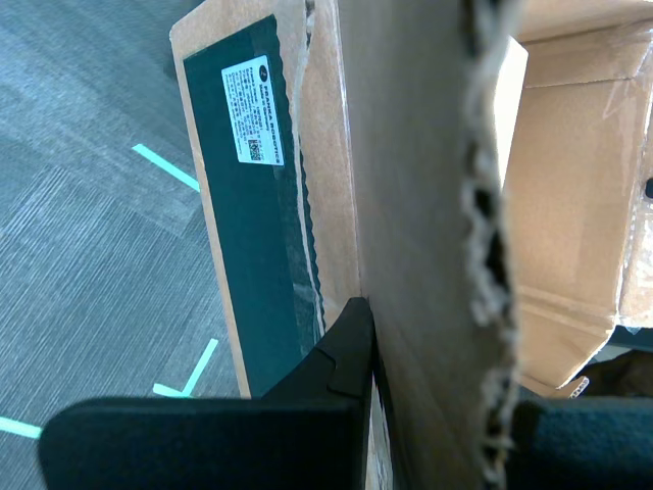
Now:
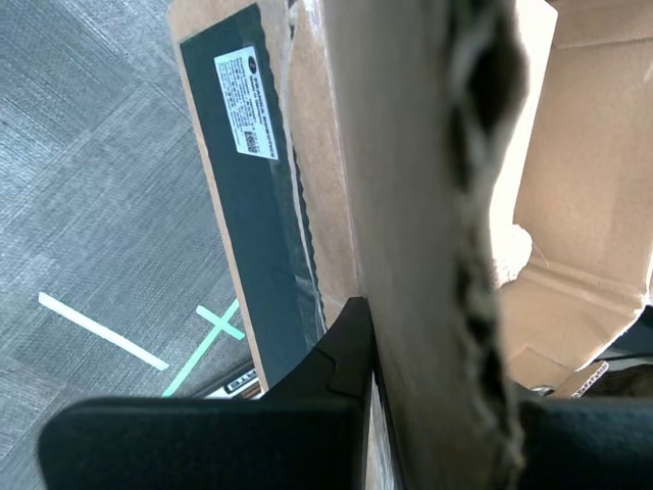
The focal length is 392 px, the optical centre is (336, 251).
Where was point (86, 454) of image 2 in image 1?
on the gripper
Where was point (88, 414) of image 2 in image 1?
on the gripper
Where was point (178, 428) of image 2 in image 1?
on the gripper
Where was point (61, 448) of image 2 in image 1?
on the gripper
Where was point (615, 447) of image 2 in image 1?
on the gripper
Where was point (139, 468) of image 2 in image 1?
on the gripper
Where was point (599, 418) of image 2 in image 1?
on the gripper
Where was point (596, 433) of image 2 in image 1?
on the gripper
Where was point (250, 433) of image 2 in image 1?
on the gripper
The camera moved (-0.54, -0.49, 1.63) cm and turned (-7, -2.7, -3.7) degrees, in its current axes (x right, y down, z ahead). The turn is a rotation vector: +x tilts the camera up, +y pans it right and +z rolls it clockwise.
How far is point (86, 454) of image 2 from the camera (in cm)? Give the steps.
Same point in image 1: it moves with the camera, so can't triangulate
Depth ≈ 3.2 cm
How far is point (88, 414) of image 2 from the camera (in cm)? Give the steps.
Same point in image 1: it moves with the camera, so can't triangulate
Depth ≈ 3.0 cm
